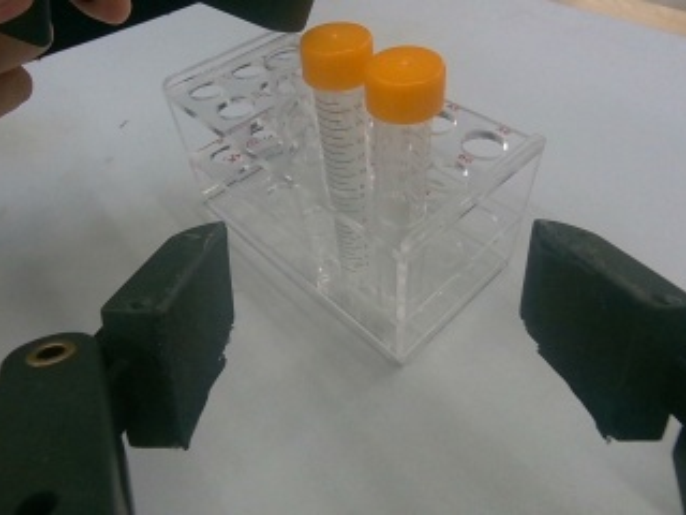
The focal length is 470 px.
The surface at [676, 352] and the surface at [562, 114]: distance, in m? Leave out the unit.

0.274

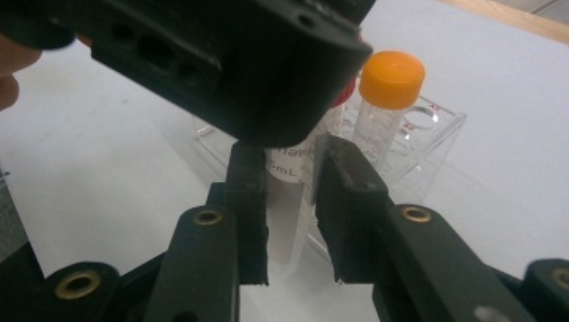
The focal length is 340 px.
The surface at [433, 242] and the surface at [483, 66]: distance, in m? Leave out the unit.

0.339

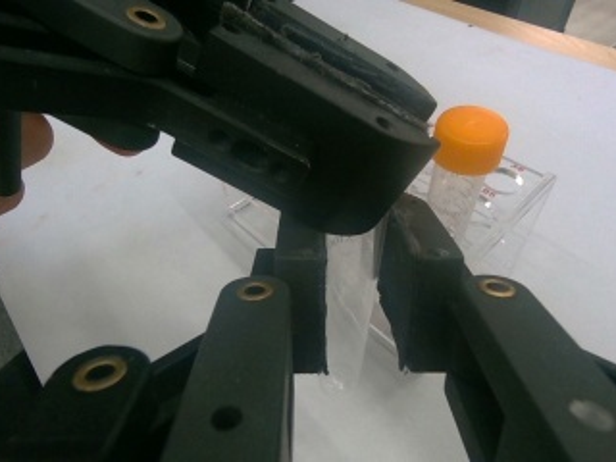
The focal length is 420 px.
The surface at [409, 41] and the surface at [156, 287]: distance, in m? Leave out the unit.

0.360

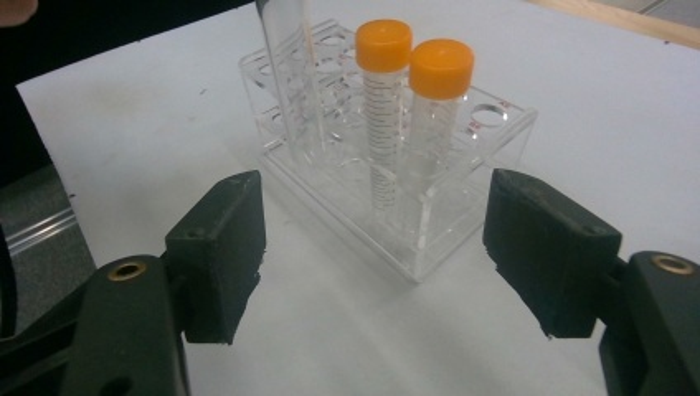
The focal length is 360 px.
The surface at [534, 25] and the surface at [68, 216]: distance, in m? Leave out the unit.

1.310

